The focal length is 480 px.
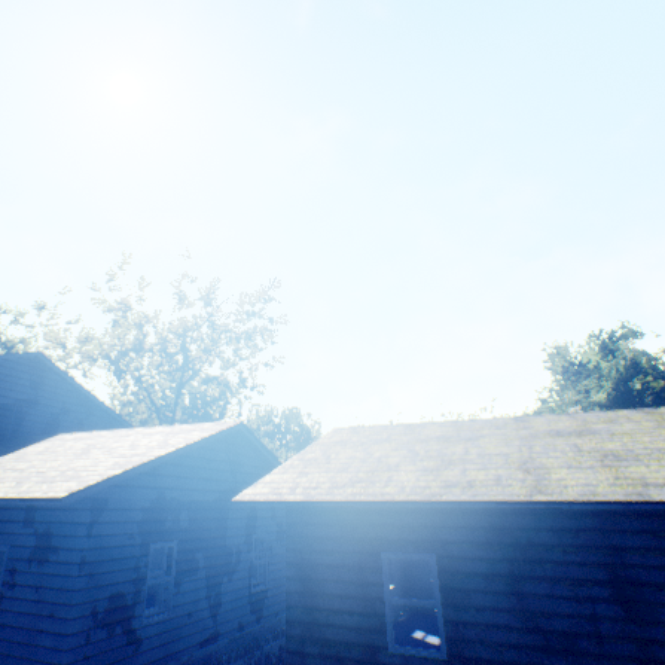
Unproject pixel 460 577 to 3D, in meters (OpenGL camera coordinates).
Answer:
(2.23, -4.39, -9.53)

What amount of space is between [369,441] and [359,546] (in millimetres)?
3883

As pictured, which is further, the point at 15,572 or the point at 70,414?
the point at 70,414

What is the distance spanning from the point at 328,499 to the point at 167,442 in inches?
213

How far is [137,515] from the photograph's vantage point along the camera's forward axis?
435 inches

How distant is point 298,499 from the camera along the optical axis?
958 cm

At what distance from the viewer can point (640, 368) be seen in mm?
74662

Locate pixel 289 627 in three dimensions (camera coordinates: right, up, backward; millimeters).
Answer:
(-962, -5847, -10251)

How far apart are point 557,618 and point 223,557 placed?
8.77 meters

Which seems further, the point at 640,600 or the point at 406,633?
the point at 406,633

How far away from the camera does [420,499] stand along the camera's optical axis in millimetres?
8872

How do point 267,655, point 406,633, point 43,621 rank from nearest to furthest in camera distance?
1. point 43,621
2. point 267,655
3. point 406,633

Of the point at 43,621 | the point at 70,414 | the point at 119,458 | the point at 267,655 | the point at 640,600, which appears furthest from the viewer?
the point at 70,414

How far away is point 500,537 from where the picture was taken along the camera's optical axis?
9.51 metres

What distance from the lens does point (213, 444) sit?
1430 centimetres

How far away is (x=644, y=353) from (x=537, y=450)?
241 ft

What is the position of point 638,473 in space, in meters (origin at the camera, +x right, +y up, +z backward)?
(5.07, -2.30, -8.98)

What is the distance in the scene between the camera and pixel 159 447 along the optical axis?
12132mm

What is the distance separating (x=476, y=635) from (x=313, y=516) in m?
3.51

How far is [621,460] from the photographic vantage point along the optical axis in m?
9.79

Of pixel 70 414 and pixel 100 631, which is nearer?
pixel 100 631

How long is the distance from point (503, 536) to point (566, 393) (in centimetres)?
7605

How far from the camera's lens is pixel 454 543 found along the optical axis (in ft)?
31.9
